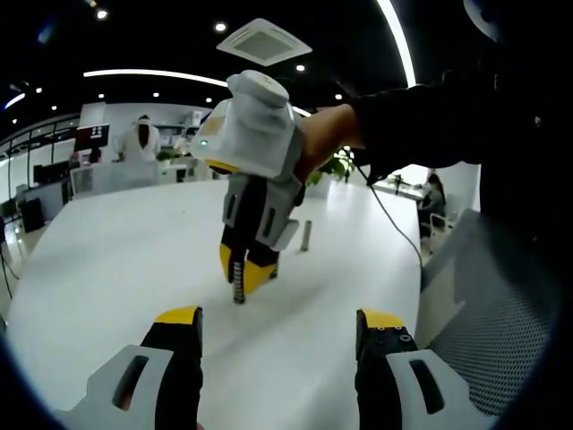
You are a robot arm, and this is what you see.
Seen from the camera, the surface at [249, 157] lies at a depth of 12 centimetres.
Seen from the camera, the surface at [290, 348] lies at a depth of 16 centimetres.
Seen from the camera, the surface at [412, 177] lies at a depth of 337 centimetres.
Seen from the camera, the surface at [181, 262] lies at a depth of 27 centimetres.
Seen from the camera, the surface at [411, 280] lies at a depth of 28 centimetres.
